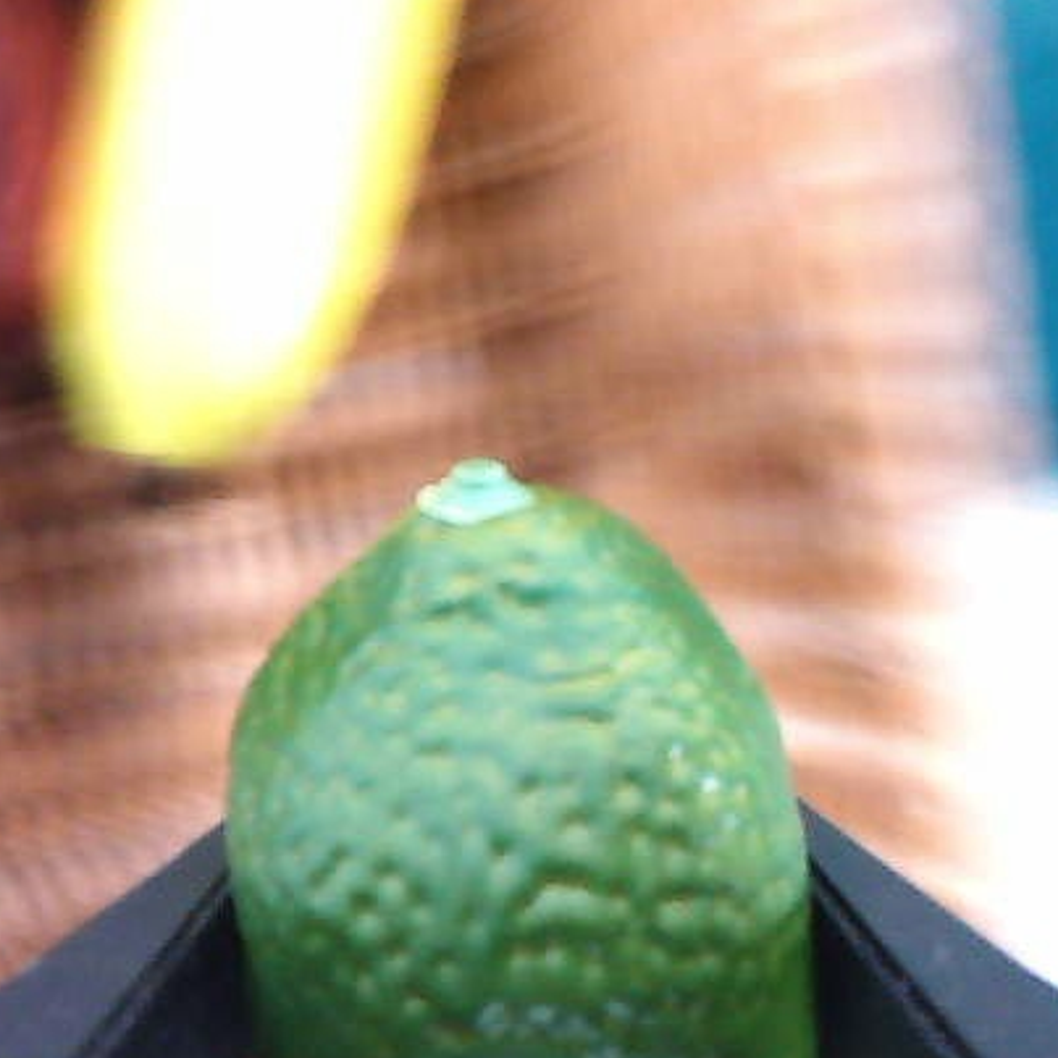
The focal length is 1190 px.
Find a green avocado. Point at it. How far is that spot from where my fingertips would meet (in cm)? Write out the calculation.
Where the fingertips would meet: at (533, 828), depth: about 12.3 cm
Green avocado: at (518, 857), depth: about 8.6 cm
Ahead = object depth - fingertip depth = 8.6 - 12.3 = -3.7 cm
Right of the fingertips: about -0.1 cm
Down from the fingertips: about -0.7 cm
Distance = sqrt(ahead^2 + right^2 + down^2) = sqrt((-3.7)^2 + (-0.1)^2 + (-0.7)^2) = 3.8 cm
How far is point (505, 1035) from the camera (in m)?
0.086
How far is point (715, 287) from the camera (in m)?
0.167
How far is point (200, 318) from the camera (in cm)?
14.7
